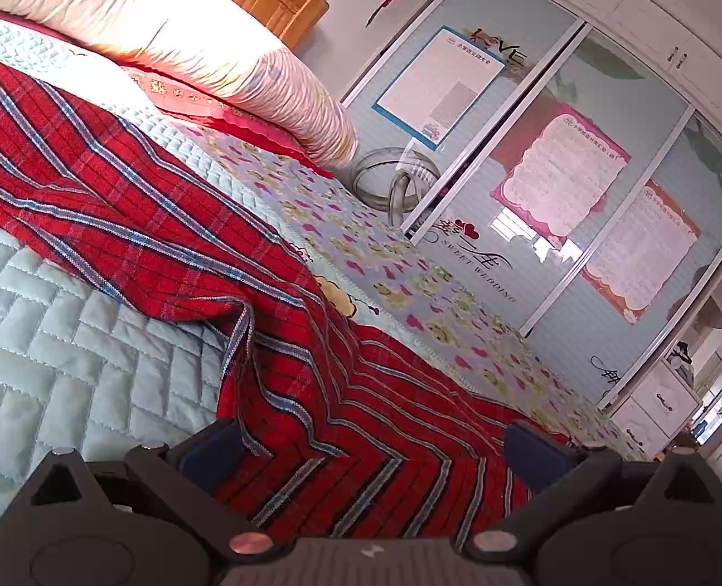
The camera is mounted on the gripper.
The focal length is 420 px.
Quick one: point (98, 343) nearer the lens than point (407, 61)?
Yes
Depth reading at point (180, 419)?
Somewhere near 0.13 m.
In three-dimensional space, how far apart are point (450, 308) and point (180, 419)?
The distance is about 0.57 m.
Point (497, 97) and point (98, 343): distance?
I get 1.97 m.
